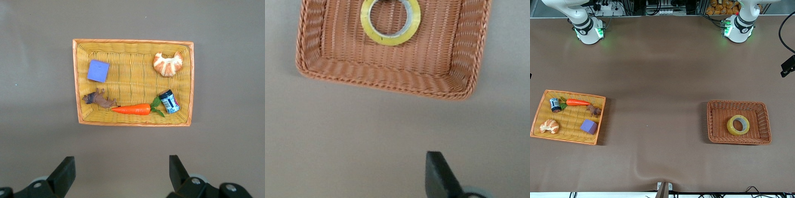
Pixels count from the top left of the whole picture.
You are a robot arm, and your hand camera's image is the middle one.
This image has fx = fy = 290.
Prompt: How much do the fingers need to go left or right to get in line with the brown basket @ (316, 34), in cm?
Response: 7.6 centimetres to the left

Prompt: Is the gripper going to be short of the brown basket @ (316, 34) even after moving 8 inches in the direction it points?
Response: yes

